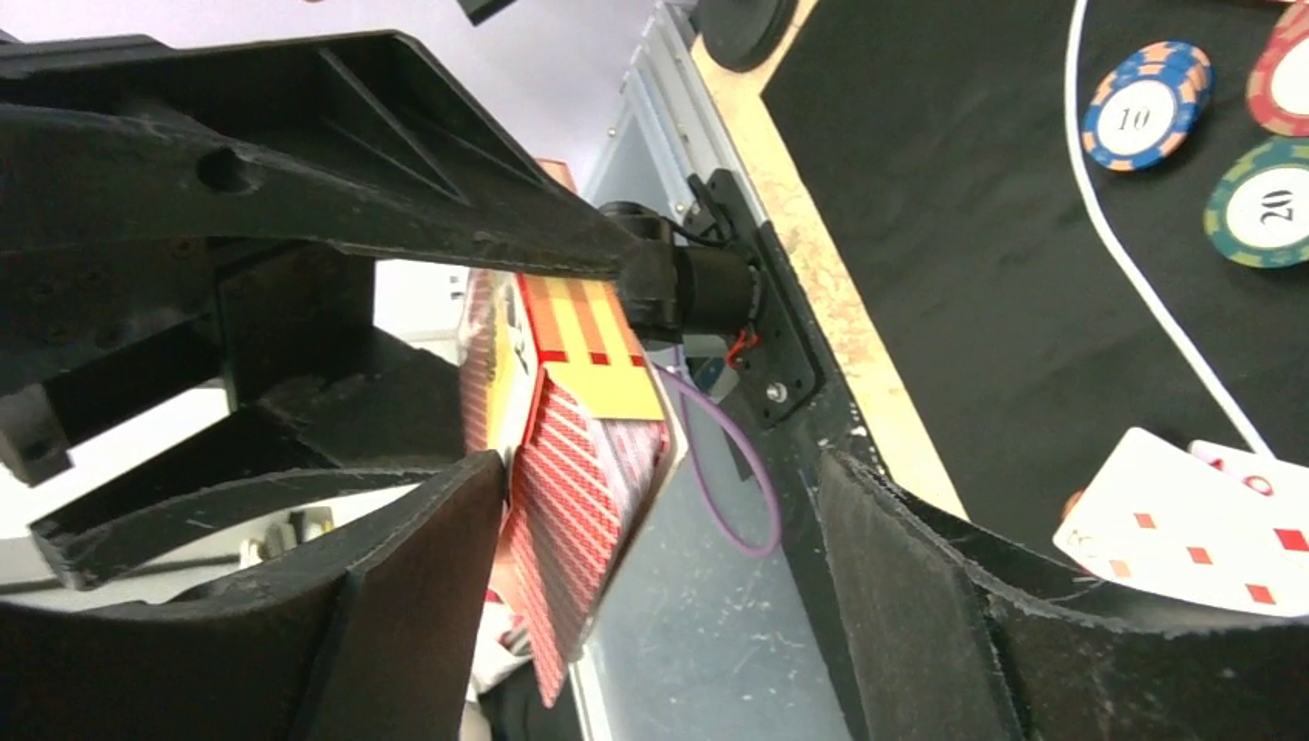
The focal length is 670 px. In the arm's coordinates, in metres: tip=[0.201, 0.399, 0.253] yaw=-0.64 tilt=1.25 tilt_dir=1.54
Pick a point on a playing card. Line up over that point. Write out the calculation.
Playing card: at (1147, 533)
Where the gripper would land: (658, 498)
Error right in the picture ≈ -0.007 m (measured parallel to the ground, though from here the point appears right of the landing spot)
Error up in the picture ≈ -0.027 m
Picture right, in the arm's axes = (cos(yaw), sin(yaw)) = (cos(-0.64), sin(-0.64)) = (0.802, -0.597)
Picture up, in the arm's axes = (-sin(yaw), cos(yaw)) = (0.597, 0.802)
Move = error right × picture right + error up × picture up = -0.007 × (0.802, -0.597) + (-0.027) × (0.597, 0.802) = (-0.022, -0.017) m
New position = tip + move = (0.201, 0.399) + (-0.022, -0.017) = (0.179, 0.382) m
Length of the move = √((-0.022)² + (-0.017)²) = 0.028 m
Already lined up (within 0.02 m)? 0.028 ≥ 0.02, so no
